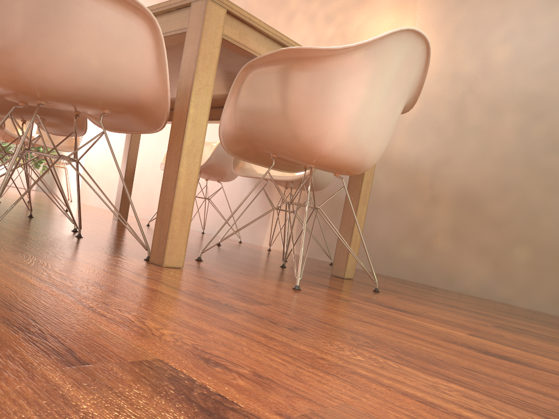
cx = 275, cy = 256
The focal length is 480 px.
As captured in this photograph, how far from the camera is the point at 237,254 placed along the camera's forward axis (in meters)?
2.39

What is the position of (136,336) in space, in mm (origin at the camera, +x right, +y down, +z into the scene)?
(-194, 112, 669)

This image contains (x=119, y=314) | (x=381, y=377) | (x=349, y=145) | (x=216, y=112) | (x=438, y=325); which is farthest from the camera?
(x=216, y=112)

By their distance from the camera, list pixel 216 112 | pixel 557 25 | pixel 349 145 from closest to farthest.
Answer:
pixel 349 145
pixel 557 25
pixel 216 112

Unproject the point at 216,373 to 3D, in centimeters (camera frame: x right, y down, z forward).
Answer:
(-7, 14, 58)

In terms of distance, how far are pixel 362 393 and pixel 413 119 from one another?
98.4 inches

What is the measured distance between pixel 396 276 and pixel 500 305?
672mm

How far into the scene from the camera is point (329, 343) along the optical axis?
843mm

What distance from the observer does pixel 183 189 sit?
1.43 metres

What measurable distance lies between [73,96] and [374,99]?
907mm

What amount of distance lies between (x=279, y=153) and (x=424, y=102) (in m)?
1.45

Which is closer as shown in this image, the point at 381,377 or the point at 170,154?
the point at 381,377

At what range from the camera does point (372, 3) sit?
120 inches

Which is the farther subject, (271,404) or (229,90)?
(229,90)

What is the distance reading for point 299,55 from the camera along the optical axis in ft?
4.80

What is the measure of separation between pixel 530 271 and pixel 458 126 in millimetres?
863

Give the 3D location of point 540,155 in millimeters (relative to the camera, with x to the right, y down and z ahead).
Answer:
(1283, -491, 2339)

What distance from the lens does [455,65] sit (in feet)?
8.72

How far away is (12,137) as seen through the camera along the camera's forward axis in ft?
10.6

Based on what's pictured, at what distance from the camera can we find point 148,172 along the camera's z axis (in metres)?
4.64

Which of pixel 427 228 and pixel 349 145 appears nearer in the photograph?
pixel 349 145

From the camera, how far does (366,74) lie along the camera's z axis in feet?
4.91

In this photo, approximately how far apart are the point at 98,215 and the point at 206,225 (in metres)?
0.84
